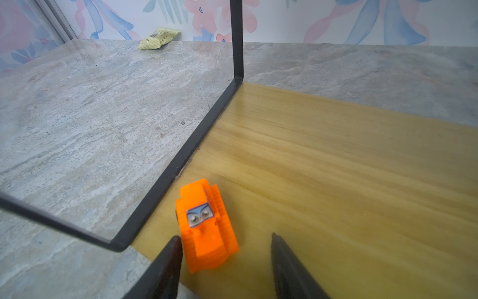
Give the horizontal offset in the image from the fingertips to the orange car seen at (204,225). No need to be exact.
Left: 0.01 m
